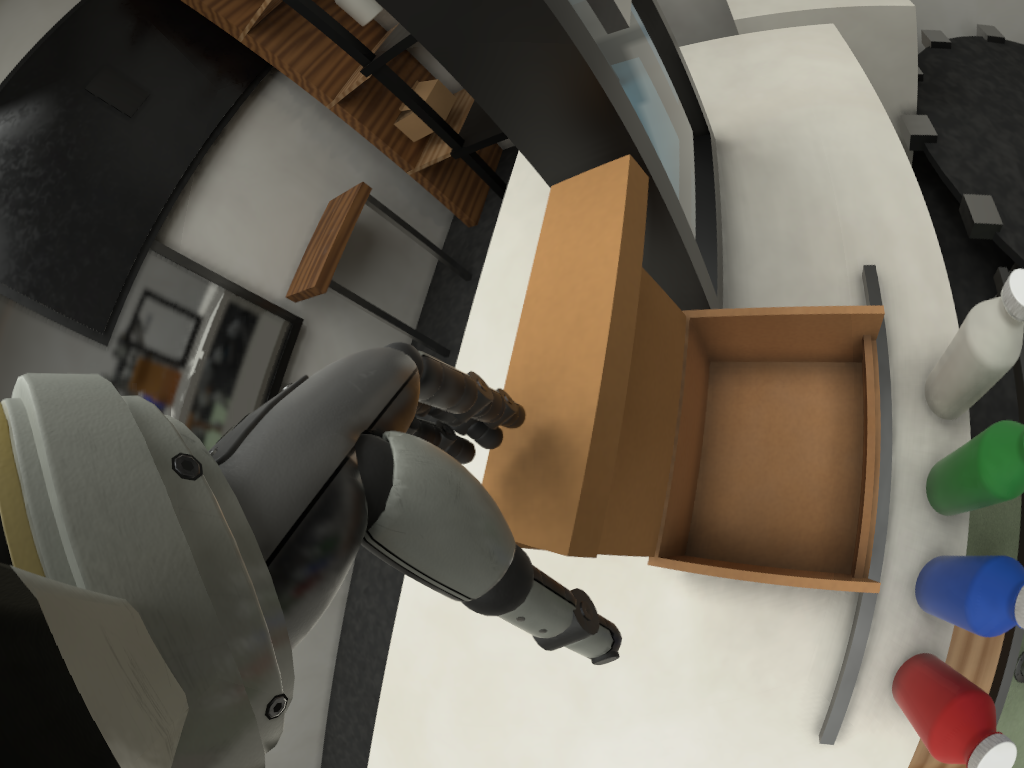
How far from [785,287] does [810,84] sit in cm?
44.1

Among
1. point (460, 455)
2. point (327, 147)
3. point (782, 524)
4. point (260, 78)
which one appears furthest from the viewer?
point (327, 147)

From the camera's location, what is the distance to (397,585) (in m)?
1.607

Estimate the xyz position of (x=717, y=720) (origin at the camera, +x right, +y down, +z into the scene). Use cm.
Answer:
(21.8, 35.7, 32.8)

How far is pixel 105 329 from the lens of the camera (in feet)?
3.084

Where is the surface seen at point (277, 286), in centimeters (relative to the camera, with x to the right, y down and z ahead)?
(-92.1, -38.3, 151.0)

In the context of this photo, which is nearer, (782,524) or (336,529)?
(336,529)

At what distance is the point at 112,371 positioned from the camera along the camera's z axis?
0.977 m

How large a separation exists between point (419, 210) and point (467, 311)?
0.656m

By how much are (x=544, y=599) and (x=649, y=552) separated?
27.1cm

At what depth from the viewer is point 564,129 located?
0.254m

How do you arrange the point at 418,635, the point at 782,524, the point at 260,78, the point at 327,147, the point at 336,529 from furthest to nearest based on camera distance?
the point at 327,147
the point at 260,78
the point at 418,635
the point at 782,524
the point at 336,529

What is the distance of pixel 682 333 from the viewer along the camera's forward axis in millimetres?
382

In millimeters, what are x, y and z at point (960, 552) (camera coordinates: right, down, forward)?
(448, 168, 243)

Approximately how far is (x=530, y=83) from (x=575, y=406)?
197 mm

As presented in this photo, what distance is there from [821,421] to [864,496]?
0.384 feet

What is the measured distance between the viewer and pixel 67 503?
0.071 ft

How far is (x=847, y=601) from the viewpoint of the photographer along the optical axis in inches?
11.98

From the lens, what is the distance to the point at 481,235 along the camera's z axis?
6.799ft

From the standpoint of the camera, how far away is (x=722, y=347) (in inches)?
17.07

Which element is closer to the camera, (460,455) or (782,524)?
(460,455)

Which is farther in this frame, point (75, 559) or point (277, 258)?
point (277, 258)

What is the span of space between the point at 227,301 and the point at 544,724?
5.121ft
